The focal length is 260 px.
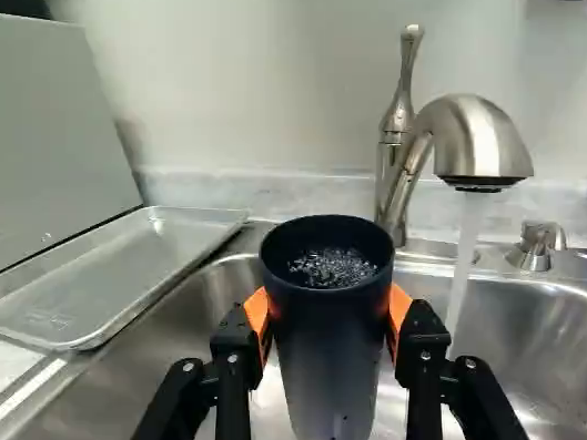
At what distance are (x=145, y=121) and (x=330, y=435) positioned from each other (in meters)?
0.613

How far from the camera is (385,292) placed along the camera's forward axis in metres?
0.109

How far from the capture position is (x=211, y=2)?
45.1 cm

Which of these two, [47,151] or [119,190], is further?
[119,190]

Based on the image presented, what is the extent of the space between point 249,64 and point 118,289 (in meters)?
0.390

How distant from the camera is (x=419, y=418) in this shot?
87 millimetres

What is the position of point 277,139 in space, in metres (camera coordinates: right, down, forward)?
(-0.026, -0.144, 0.499)

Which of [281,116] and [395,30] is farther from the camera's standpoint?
[281,116]

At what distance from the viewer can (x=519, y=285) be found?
0.301 meters

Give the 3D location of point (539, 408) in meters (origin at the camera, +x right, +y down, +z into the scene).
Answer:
(0.334, 0.257, 0.298)

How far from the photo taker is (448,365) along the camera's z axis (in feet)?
0.370

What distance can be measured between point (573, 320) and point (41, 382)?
0.566 meters

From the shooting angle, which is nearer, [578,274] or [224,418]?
[224,418]

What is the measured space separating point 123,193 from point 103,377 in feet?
1.147

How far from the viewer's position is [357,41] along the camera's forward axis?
0.402 metres

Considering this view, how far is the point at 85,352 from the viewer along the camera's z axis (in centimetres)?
27.2

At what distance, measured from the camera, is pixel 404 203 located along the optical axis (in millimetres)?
319

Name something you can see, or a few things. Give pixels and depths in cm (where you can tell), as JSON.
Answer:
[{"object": "dark cup", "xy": [331, 377]}, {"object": "shallow metal tray", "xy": [104, 272], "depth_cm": 42.4}, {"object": "faucet", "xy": [474, 144], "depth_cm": 14.2}, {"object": "sink", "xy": [549, 355], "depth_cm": 29.4}]
